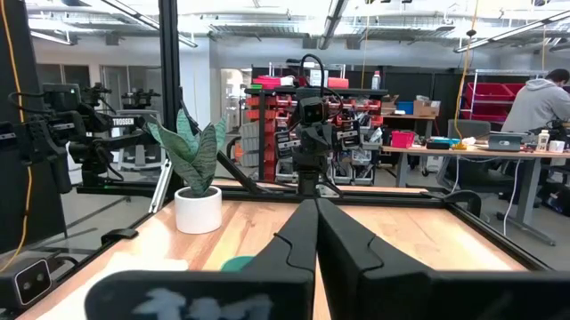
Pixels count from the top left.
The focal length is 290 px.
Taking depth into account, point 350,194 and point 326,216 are 0.78 meters apart.
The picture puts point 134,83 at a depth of 4.94 meters.
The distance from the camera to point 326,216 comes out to 0.09 meters.
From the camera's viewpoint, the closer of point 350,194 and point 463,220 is point 463,220.
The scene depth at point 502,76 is 4.54 meters.
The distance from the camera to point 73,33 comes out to 4.79 meters.
